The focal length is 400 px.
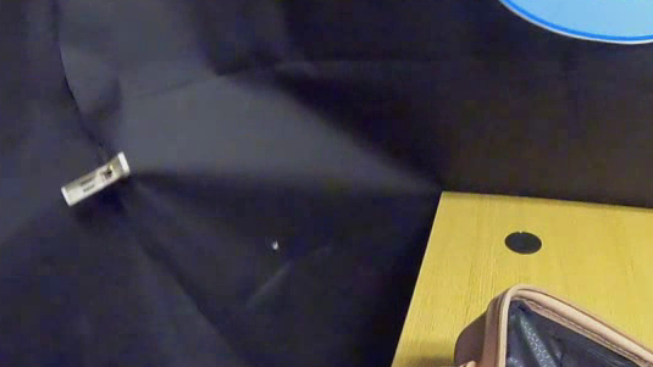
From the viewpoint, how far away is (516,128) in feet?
1.598

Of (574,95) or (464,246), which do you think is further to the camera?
(464,246)

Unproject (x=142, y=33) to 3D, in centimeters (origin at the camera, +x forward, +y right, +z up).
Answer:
(40.8, -23.4, 21.5)

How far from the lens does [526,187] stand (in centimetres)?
55.1

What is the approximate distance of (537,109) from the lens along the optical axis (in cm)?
45.4

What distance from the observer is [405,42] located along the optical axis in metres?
0.445

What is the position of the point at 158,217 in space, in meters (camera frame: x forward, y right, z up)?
(0.459, -0.211, -0.038)

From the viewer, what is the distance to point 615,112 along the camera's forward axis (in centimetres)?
40.9

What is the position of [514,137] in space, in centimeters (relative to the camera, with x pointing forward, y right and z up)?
(49.9, 25.1, 8.1)

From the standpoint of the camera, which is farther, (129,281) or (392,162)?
(392,162)

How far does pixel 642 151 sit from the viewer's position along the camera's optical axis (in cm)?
42.8

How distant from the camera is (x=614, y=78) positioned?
0.380 m

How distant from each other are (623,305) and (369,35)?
49.1 cm

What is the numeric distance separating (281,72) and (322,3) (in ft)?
0.387

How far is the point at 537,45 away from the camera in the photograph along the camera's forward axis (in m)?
0.392

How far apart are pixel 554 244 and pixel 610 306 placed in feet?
0.469

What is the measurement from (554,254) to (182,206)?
50.4 cm

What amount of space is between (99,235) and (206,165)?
171mm

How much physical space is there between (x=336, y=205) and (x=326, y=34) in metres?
0.288

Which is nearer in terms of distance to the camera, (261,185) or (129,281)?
(129,281)

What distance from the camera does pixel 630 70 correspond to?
14.21 inches
